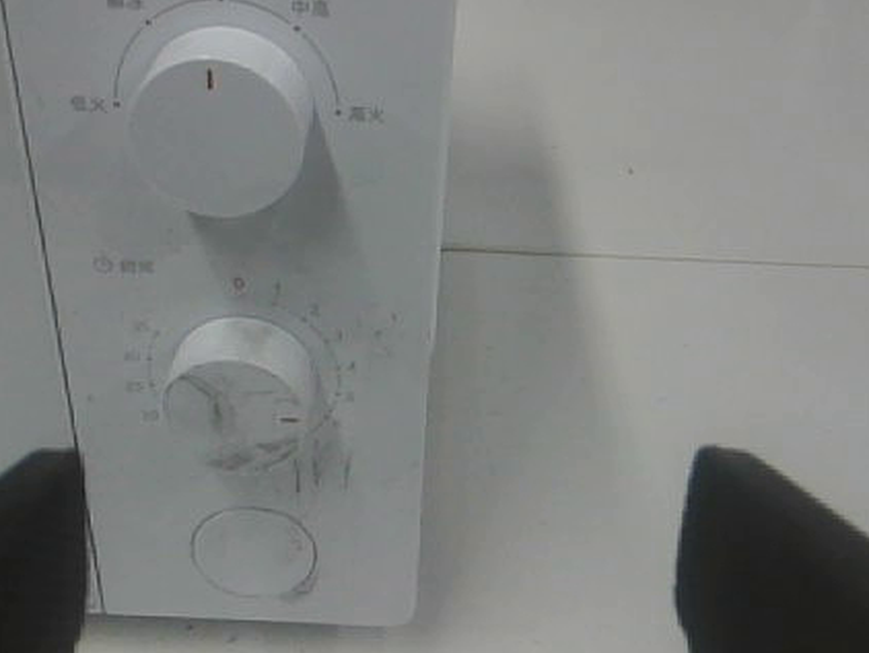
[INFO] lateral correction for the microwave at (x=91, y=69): left
